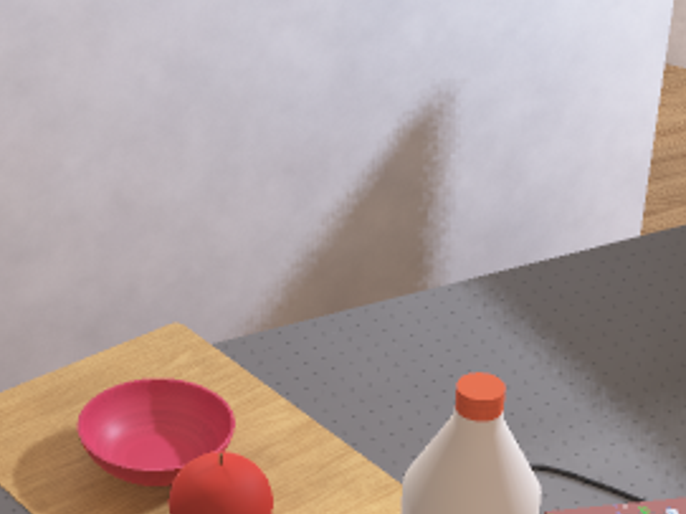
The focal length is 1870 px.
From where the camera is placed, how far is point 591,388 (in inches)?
67.02

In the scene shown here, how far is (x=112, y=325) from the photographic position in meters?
1.957

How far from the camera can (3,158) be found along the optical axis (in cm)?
180.0

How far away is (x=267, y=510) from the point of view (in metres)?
1.458

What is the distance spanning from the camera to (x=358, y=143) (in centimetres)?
199.7

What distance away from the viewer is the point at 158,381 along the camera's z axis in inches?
63.61

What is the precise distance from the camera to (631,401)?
5.536 ft
